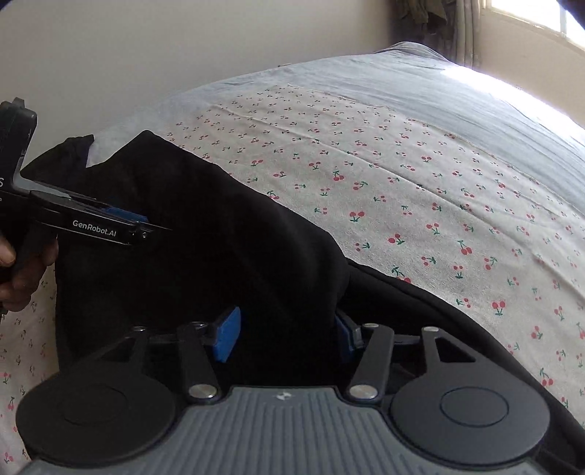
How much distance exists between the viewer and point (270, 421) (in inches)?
1.90

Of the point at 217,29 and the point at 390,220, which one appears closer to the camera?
the point at 390,220

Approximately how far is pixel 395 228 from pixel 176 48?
1.33m

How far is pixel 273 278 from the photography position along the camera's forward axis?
16.1cm

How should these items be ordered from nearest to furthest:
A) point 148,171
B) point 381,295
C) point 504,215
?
point 381,295 < point 504,215 < point 148,171

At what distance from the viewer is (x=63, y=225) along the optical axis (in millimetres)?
173

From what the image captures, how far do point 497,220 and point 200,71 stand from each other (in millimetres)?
1393

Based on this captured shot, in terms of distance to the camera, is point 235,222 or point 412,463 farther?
point 235,222

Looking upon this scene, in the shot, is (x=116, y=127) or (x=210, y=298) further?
(x=116, y=127)

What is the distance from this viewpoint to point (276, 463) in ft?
0.12

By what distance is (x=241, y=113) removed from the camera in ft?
1.43

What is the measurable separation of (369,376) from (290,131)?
14.51 inches

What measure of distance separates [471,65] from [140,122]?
220.3 centimetres

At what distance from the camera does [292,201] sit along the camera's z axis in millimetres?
270

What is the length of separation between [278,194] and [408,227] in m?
0.13

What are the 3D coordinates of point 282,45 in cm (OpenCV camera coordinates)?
(-1.4, -117.0, 124.6)

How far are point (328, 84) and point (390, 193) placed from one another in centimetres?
40.1

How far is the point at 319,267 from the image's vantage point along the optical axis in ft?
0.53

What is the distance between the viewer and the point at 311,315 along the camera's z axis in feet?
0.47

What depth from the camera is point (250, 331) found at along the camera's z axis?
148mm

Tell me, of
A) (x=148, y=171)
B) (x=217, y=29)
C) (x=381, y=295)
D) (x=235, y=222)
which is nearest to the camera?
(x=381, y=295)

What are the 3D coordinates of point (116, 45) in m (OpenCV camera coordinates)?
(-0.748, -0.910, 0.781)

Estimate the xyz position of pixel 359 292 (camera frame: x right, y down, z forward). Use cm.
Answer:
(4.4, 2.5, 15.9)
